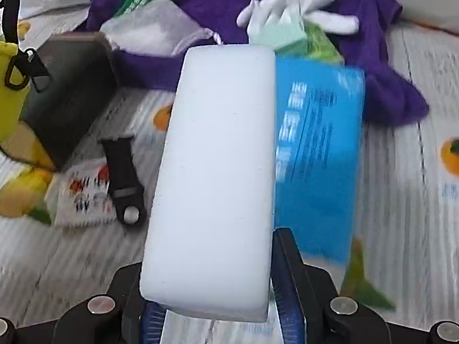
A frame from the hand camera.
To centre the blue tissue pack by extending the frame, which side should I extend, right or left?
Right
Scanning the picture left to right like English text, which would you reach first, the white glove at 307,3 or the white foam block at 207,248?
The white foam block
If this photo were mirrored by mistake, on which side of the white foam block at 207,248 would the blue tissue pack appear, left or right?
Left
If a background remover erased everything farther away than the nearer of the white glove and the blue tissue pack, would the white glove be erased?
Yes
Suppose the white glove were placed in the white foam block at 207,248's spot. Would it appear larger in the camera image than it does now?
Yes
